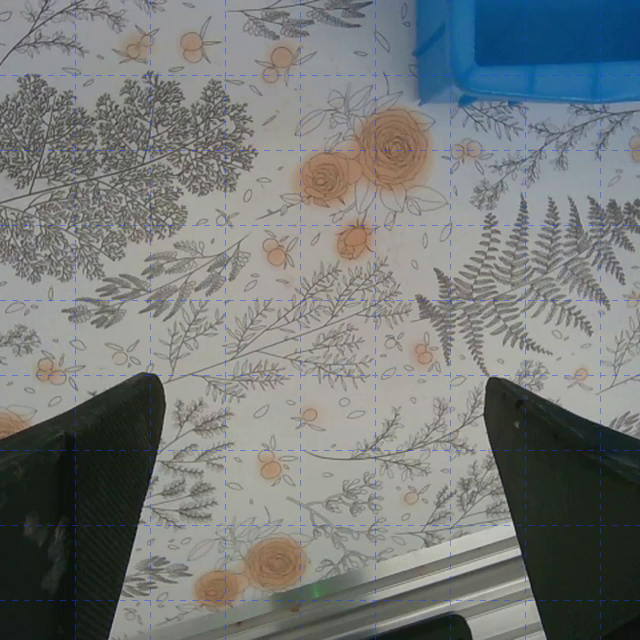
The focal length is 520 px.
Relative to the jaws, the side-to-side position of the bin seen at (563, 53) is 135 millimeters right.
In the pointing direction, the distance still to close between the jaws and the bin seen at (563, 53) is 224 millimeters.
